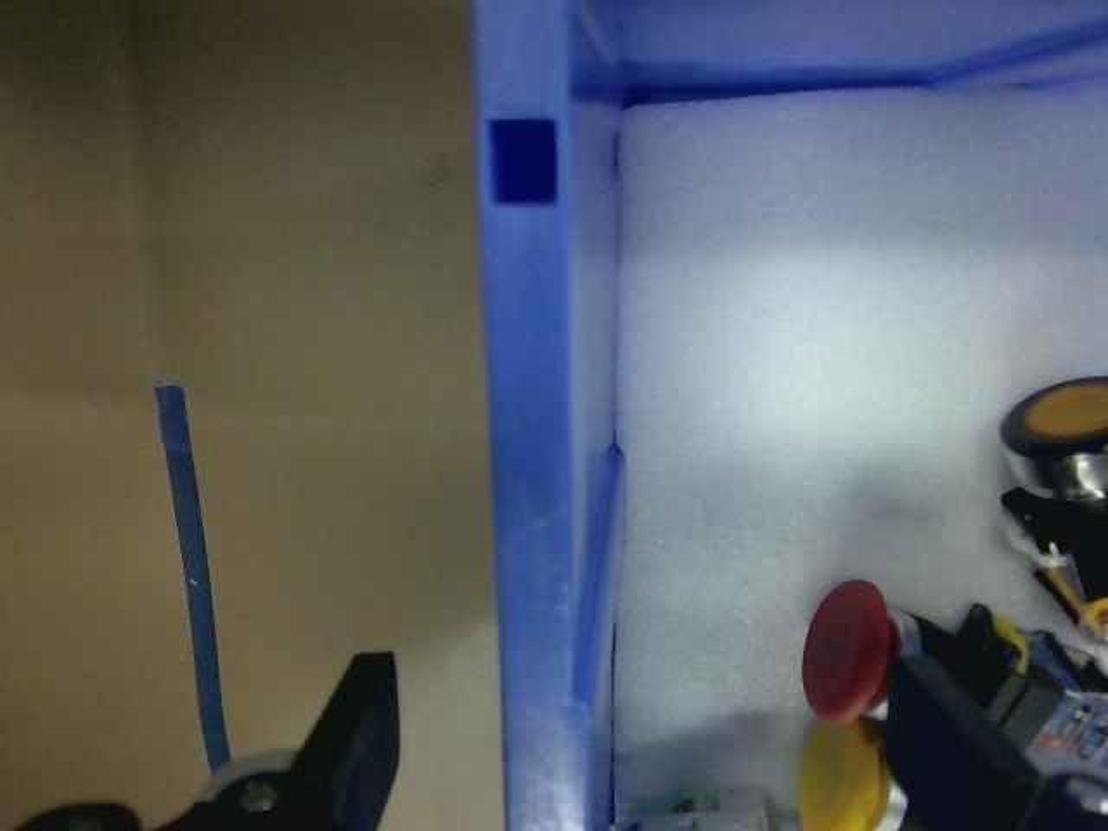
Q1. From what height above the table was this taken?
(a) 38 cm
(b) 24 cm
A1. b

